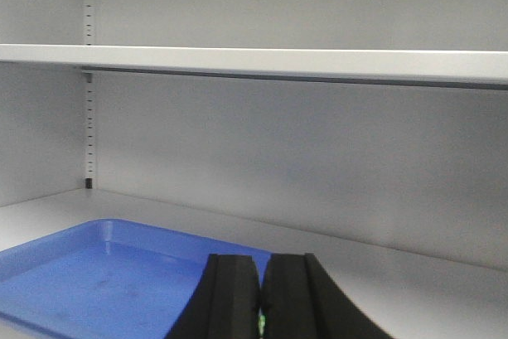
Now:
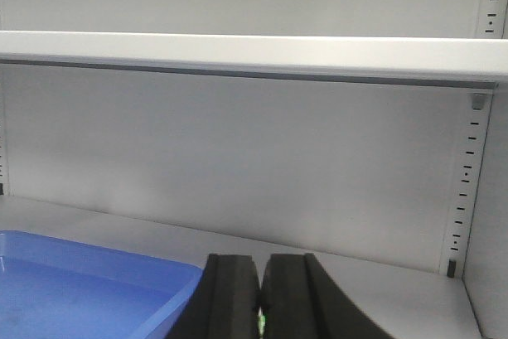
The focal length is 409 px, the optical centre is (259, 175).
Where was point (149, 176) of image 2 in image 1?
[225, 174]
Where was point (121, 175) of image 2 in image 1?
[199, 172]
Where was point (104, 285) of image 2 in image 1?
[199, 268]
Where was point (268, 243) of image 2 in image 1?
[336, 238]
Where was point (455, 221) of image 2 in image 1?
out of view
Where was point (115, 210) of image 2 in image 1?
[193, 203]
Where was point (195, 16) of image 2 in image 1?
[274, 26]
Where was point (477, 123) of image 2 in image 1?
out of view
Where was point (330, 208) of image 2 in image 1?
[399, 206]
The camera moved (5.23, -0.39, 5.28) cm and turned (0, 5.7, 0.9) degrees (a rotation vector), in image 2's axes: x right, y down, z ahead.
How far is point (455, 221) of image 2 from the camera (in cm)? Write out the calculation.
Match in image 1: out of view, so can't triangulate
Depth ≈ 57.8 cm
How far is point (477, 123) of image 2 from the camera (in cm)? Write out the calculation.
Match in image 1: out of view, so can't triangulate
Depth ≈ 55.0 cm
